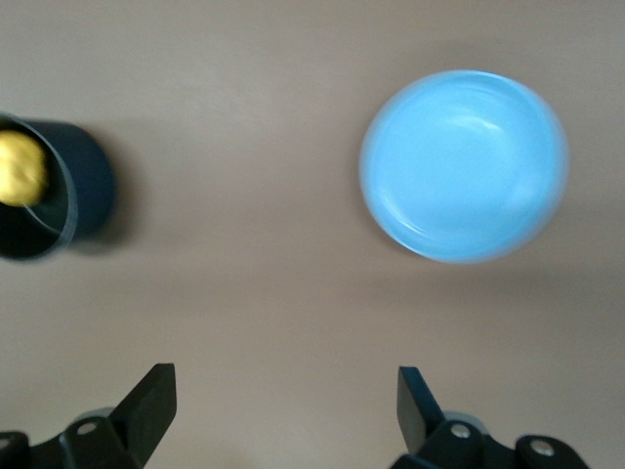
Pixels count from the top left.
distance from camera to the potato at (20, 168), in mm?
Approximately 436 mm.
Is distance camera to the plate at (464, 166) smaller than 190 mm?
No.
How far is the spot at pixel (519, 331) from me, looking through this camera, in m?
Approximately 0.453 m.
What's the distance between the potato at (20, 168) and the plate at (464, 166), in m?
Approximately 0.508 m.
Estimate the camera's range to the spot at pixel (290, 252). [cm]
Approximately 47.6 cm.
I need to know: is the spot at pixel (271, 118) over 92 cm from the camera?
No.
